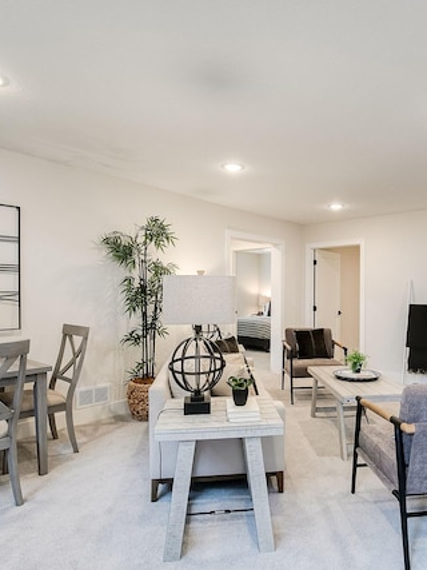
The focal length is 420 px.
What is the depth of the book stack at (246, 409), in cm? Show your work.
Endpoints: (226, 409), (260, 409)
True size ≈ 17.8 cm
Size in pixels = 260 - 226 = 34 px
Depth = focal length × true size / size in pixels = 420 × 17.8 / 34 = 219.9 cm
